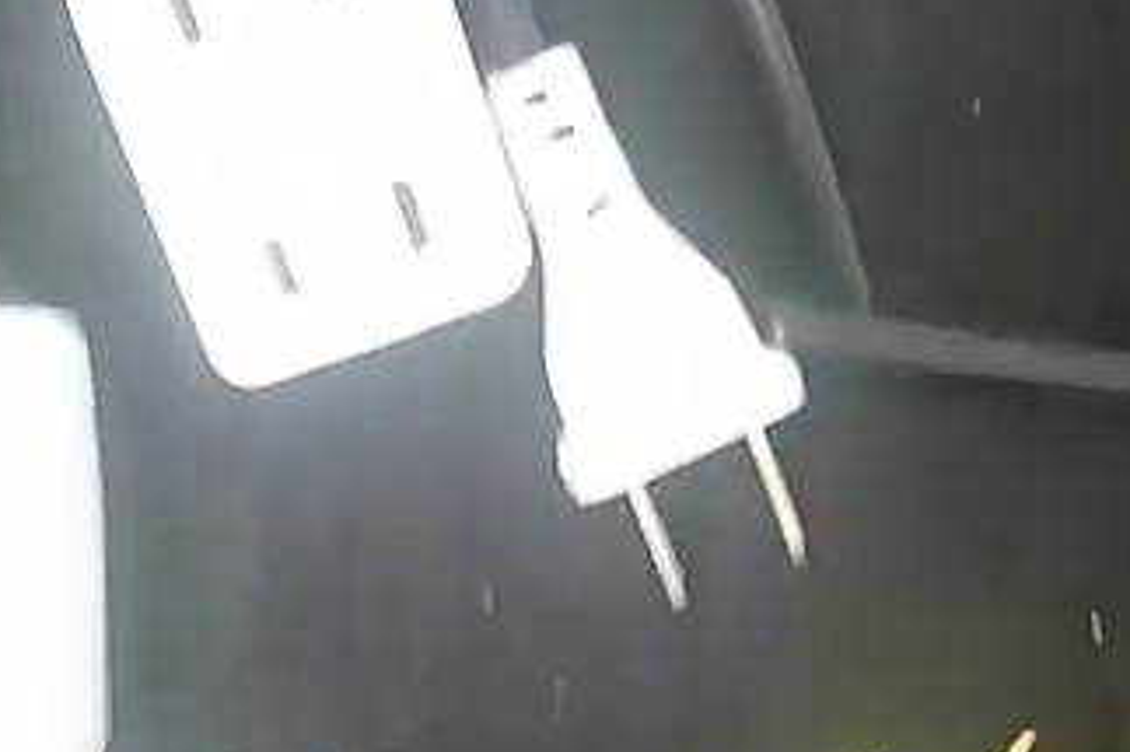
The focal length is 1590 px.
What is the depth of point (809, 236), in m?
0.15
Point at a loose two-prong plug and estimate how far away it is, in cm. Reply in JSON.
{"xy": [645, 369], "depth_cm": 14.6}
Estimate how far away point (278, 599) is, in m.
0.16
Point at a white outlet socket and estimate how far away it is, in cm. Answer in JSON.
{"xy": [271, 75], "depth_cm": 13.4}
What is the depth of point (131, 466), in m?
0.16
